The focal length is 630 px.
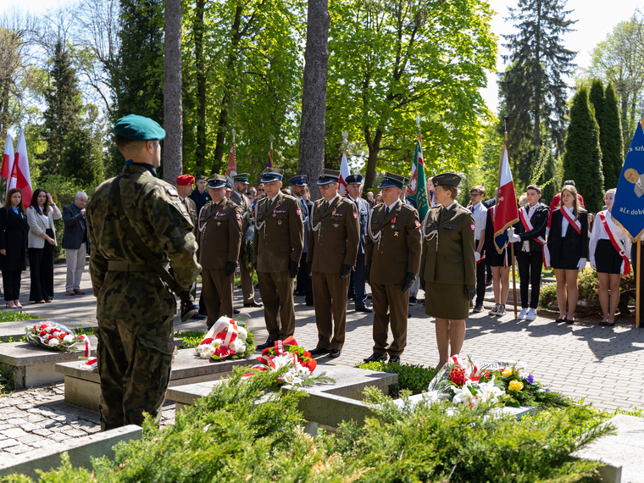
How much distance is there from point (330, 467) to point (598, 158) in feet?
91.0

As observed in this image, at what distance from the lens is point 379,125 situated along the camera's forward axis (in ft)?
94.5

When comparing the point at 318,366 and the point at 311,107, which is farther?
the point at 311,107

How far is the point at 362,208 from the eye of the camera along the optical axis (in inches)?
470

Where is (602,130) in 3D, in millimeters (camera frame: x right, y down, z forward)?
(13304, -5254, 29586)

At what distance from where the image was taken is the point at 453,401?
14.2 feet

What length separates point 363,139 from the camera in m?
33.2

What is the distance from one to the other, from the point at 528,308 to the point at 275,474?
8.86 metres

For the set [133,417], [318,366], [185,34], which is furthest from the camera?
[185,34]

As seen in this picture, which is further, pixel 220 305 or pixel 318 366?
pixel 220 305

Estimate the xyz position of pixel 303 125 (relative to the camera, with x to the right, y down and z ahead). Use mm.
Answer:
(-388, -2469, 13348)

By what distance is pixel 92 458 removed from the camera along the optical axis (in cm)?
279

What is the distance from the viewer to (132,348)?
3.85 m

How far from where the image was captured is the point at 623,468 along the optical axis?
11.4 feet

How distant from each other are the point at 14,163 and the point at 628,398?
39.7 ft

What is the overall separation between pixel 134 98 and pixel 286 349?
23407 mm

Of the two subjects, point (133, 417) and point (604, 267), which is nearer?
point (133, 417)

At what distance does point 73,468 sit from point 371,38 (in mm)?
27446

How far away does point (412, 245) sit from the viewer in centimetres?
718

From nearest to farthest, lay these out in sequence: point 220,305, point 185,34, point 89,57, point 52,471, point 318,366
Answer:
1. point 52,471
2. point 318,366
3. point 220,305
4. point 185,34
5. point 89,57

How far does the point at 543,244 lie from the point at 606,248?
1007 mm

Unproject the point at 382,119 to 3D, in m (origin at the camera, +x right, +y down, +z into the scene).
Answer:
(2.81, -5.68, 28.99)

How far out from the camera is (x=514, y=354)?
800 centimetres
